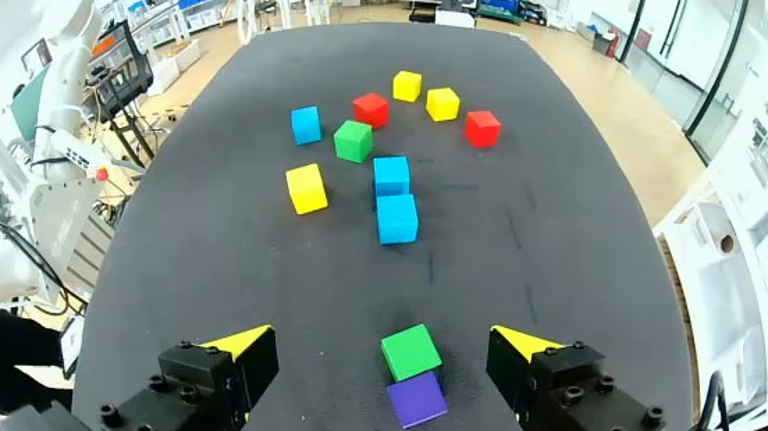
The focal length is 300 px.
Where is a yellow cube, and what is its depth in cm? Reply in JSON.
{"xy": [305, 181], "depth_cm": 24.9}
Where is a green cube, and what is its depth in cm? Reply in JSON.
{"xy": [409, 352], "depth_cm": 17.4}
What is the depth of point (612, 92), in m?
2.124
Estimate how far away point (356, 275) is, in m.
0.235
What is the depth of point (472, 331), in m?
0.210
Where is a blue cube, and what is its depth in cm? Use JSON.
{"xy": [398, 213], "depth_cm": 23.3}
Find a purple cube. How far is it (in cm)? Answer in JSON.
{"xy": [416, 398], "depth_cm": 15.6}
